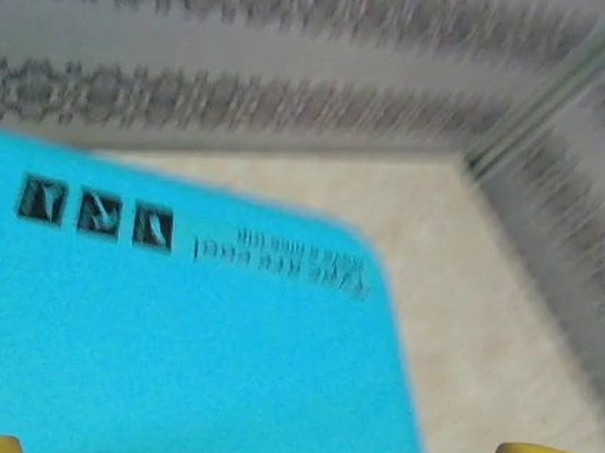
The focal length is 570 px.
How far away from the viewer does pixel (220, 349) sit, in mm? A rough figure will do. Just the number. 261
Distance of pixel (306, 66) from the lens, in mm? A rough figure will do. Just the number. 580
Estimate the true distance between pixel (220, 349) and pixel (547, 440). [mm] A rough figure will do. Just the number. 513
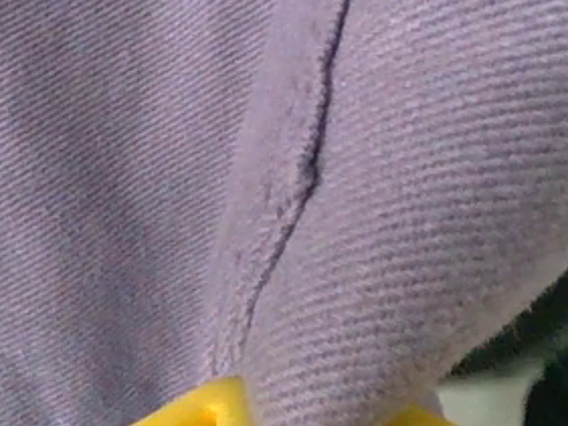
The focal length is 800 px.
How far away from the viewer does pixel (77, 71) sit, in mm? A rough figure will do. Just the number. 142
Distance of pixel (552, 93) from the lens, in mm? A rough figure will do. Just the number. 65
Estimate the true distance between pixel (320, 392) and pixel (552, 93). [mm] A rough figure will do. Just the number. 33
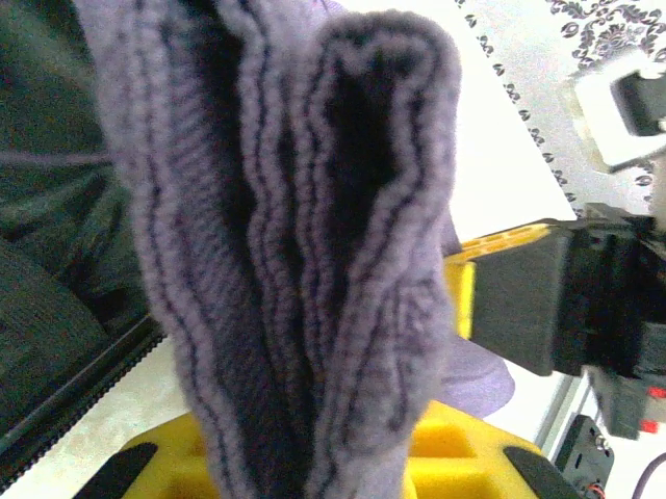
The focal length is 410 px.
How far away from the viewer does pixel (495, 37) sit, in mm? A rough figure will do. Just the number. 416
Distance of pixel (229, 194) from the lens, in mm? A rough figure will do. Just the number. 53
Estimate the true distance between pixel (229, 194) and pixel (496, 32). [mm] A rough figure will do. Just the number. 460
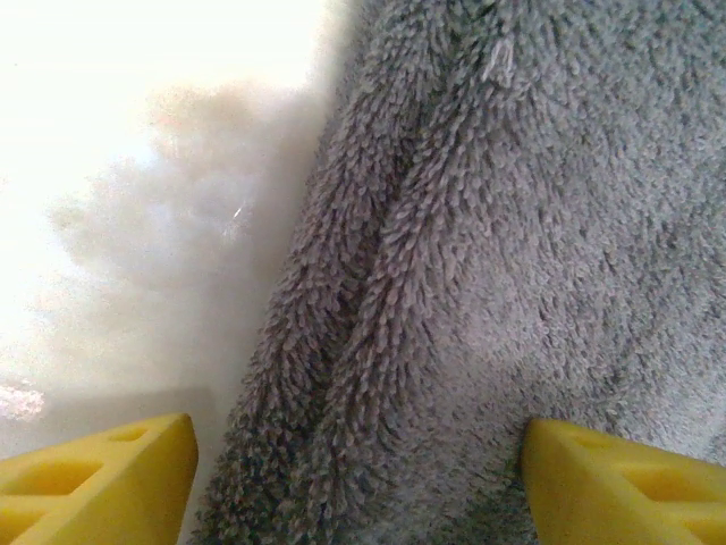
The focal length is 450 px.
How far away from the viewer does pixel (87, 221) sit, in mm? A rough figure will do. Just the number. 94
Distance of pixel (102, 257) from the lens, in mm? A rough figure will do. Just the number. 96
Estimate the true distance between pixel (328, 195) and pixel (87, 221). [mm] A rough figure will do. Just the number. 53
